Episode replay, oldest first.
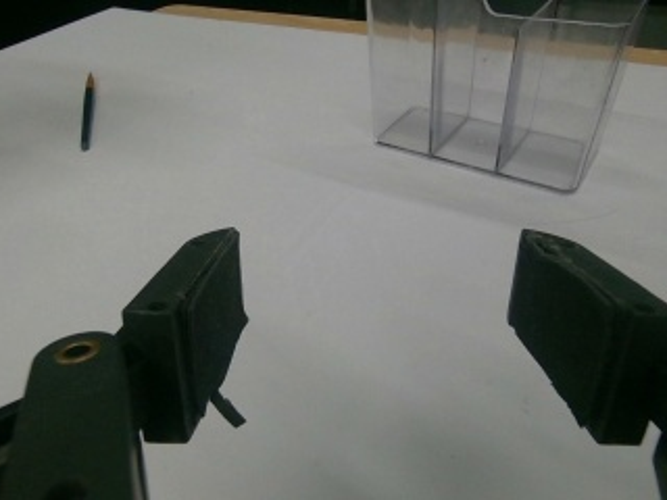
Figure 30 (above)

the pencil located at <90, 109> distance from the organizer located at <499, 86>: 0.326 meters
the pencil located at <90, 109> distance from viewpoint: 0.378 meters
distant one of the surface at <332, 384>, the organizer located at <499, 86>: The organizer located at <499, 86>
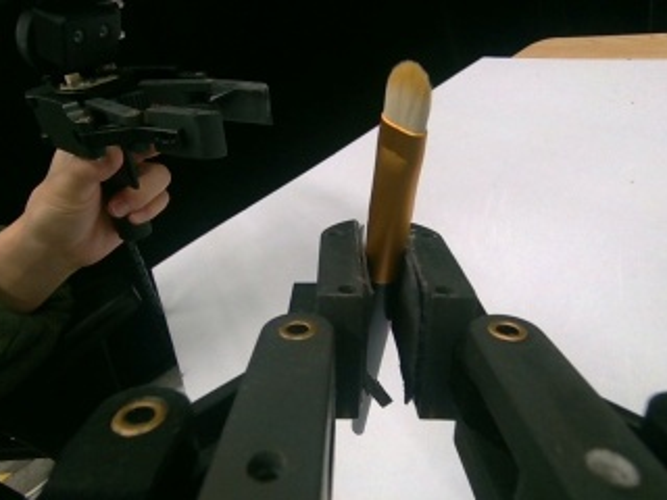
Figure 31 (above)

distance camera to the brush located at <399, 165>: 0.084 meters
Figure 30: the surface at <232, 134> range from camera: 0.327 meters
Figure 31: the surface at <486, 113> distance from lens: 0.460 meters
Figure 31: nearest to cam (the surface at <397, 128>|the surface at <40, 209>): The surface at <397, 128>
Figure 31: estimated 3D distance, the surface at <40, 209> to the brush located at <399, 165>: 0.287 meters
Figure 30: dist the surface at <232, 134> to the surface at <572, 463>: 0.282 meters
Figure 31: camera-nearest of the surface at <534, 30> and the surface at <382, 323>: The surface at <382, 323>
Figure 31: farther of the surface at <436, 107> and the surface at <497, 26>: The surface at <497, 26>
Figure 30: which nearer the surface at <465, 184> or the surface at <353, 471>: The surface at <353, 471>
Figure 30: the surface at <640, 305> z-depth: 0.070 meters
